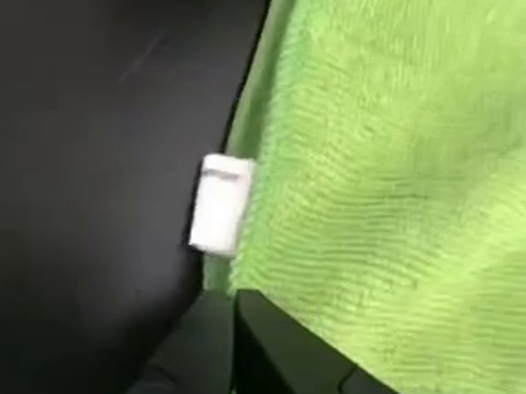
The straight-line distance between the small white tag at (227, 172) and the green cloth at (501, 116) is 3 in.
The camera is separated from the green cloth at (501, 116) by 6 in.
